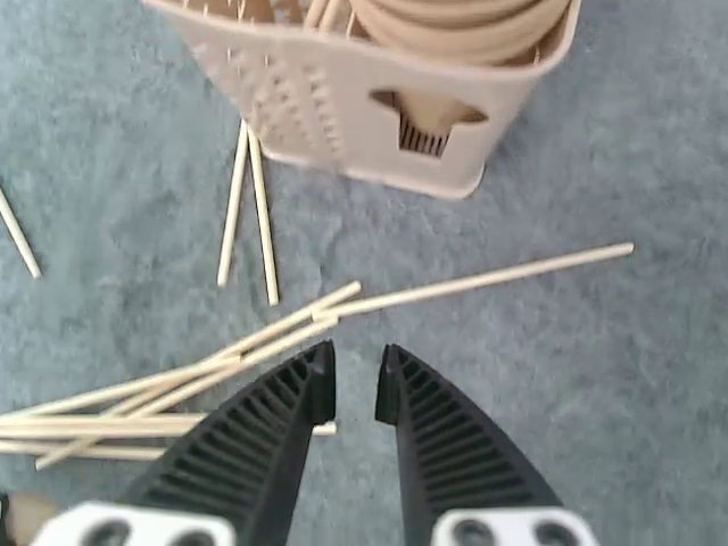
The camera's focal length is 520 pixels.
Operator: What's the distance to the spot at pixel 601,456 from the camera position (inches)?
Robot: It's about 11.7 inches away.
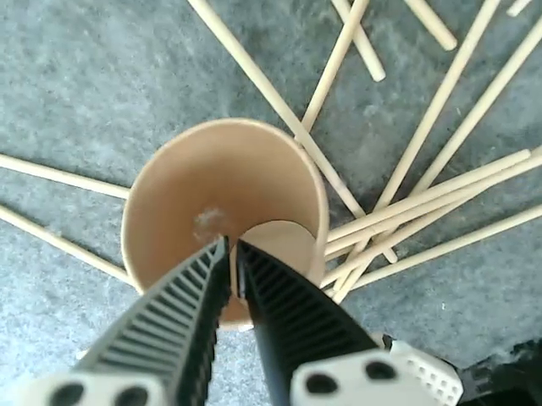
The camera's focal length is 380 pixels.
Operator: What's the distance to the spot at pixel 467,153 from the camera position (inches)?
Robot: It's about 7.5 inches away.
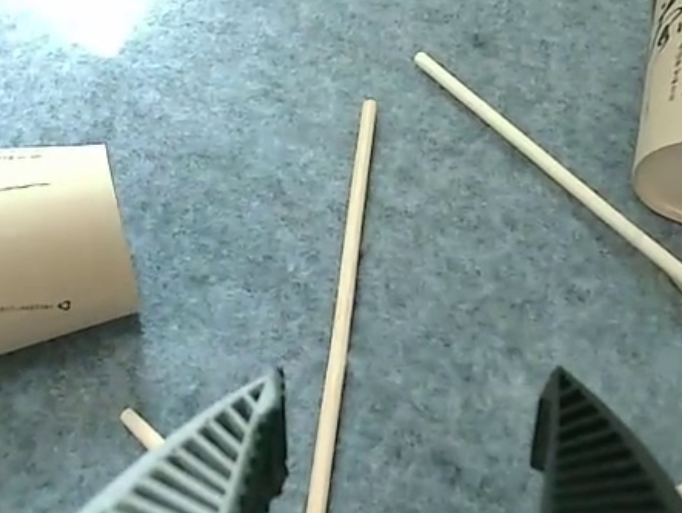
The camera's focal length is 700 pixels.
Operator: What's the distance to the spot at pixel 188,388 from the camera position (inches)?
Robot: It's about 7.6 inches away.
